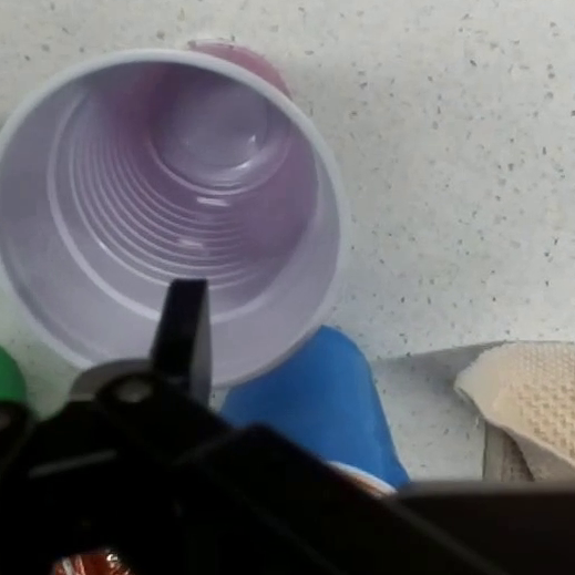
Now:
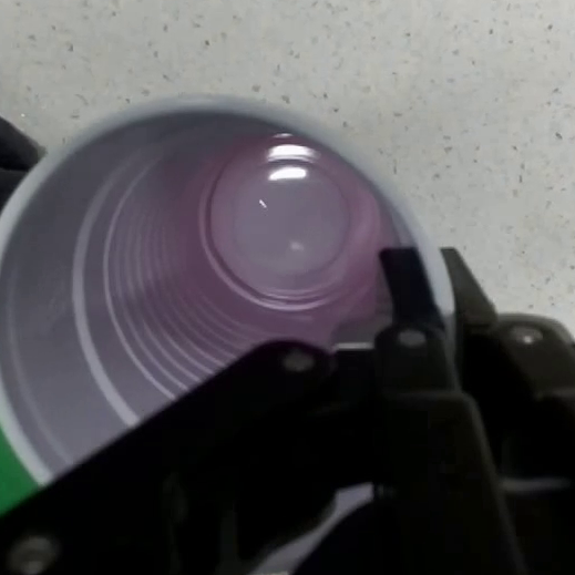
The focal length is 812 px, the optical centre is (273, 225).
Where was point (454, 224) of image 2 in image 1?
[376, 163]
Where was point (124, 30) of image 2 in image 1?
out of view
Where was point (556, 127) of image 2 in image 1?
[470, 55]
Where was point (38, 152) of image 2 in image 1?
out of view
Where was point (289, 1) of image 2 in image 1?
out of view
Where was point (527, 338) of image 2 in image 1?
on the gripper
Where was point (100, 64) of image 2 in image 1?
out of view
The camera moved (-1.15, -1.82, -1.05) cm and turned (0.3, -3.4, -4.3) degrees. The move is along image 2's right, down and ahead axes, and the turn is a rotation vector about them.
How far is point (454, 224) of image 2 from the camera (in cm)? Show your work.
Match in image 1: (376, 163)
Lens distortion: small
Corrected for the turn = (376, 163) rotated by (-0.3, 3.4, 4.3) degrees = (430, 176)
Shift in y = 176 - 224 = -48 px
Pixels from centre = 176 - 225 = -49 px
Depth = (focal length * move down - pixels from centre * move ahead) / shift = (812 * (-1.82) - (-49) * (-1.05)) / (-48) = (-1477.84 - 51.45) / (-48) = -1529.29 / (-48) = 31.9 cm
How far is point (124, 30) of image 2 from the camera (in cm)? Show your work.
Match in image 1: out of view, so can't triangulate
Depth ~ 31.2 cm
